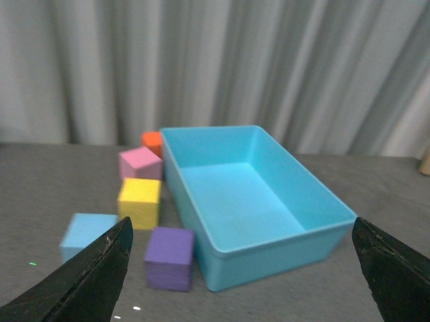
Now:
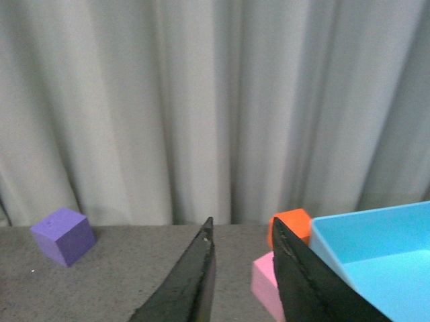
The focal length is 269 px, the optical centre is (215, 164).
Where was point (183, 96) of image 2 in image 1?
[74, 33]
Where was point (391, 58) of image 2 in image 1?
[221, 26]
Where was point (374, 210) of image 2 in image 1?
[208, 128]
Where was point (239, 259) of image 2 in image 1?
[118, 164]
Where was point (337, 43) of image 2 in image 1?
[193, 11]
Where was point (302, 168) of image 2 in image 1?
[173, 105]
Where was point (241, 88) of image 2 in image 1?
[123, 35]
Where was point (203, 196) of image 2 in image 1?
[93, 119]
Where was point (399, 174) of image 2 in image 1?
[240, 114]
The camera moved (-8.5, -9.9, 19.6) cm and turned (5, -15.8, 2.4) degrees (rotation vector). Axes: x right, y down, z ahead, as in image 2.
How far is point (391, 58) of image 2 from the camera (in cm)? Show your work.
Same point in image 1: (221, 26)
Lens distortion: small
Without the rotation = (221, 26) rotated by (-5, 15.8, -2.4) degrees = (290, 48)
Shift in x = 290 - 391 = -101 px
Pixels from centre = 290 - 215 = 75 px
Depth = (focal length * move right - pixels from centre * move ahead) / shift = (269 * (-8.5) - 75 * 19.6) / (-101) = (-2286.5 - 1470) / (-101) = -3756.5 / (-101) = 37.2 cm
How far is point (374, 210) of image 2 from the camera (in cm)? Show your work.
Same point in image 1: (208, 128)
Lens distortion: small
Without the rotation = (208, 128) rotated by (-5, 15.8, -2.4) degrees = (282, 150)
Shift in x = 282 - 374 = -92 px
Pixels from centre = 282 - 215 = 67 px
Depth = (focal length * move right - pixels from centre * move ahead) / shift = (269 * (-8.5) - 67 * 19.6) / (-92) = (-2286.5 - 1313.2) / (-92) = -3599.7 / (-92) = 39.1 cm
